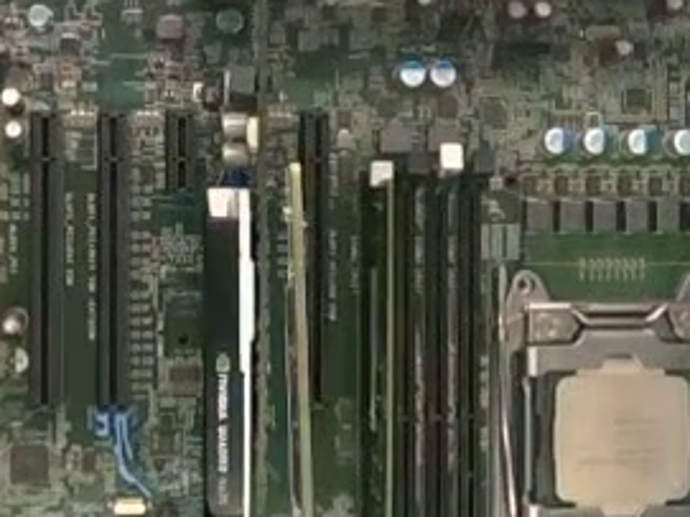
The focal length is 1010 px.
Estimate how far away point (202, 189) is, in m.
0.312
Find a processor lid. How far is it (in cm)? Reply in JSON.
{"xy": [627, 434], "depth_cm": 31.1}
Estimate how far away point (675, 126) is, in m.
0.321
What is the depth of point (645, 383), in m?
0.312
